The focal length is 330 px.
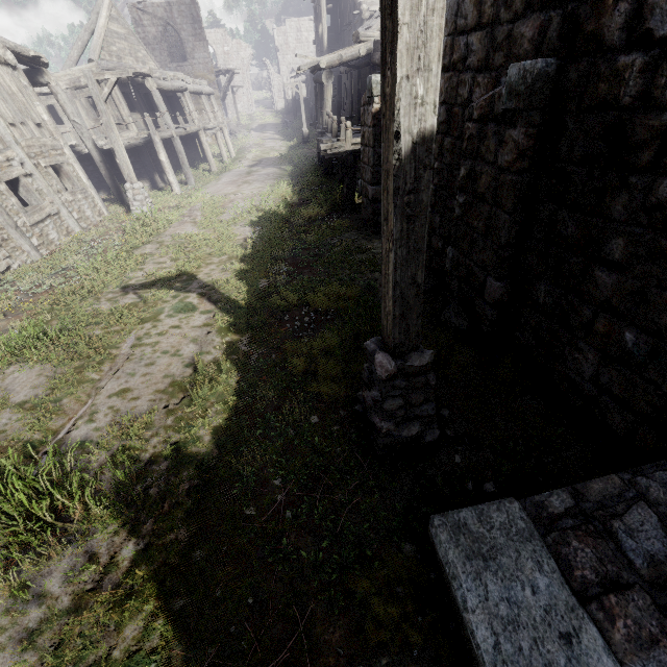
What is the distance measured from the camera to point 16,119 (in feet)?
35.1

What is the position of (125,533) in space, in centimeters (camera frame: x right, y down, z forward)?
(-195, 187, 313)

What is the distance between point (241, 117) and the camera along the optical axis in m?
51.9

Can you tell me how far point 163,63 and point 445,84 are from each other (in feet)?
127

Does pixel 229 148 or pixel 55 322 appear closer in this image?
pixel 55 322

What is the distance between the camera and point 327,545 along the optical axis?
121 inches

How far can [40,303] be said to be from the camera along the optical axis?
765 cm

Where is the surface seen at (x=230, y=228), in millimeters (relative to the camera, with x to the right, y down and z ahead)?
(-3203, -3268, 10406)

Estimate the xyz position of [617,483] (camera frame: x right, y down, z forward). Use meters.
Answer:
(2.31, 1.21, 2.71)

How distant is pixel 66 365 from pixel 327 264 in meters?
5.46

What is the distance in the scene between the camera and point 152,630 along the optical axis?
2576mm

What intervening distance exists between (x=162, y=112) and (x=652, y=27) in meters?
21.0

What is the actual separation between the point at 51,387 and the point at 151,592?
12.2ft

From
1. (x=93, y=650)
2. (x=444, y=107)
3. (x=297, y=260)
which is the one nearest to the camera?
(x=93, y=650)

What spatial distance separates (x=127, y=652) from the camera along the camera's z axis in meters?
2.47

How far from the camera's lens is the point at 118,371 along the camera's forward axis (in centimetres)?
514

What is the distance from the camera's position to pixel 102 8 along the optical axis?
17641 mm

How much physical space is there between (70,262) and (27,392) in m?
6.13

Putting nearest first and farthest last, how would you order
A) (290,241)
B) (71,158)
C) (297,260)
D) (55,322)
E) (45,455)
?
1. (45,455)
2. (55,322)
3. (297,260)
4. (290,241)
5. (71,158)

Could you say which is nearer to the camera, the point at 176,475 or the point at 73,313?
the point at 176,475

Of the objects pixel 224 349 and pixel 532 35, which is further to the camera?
pixel 224 349

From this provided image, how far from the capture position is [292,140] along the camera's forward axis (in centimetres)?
3362

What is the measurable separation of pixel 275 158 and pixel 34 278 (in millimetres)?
19773
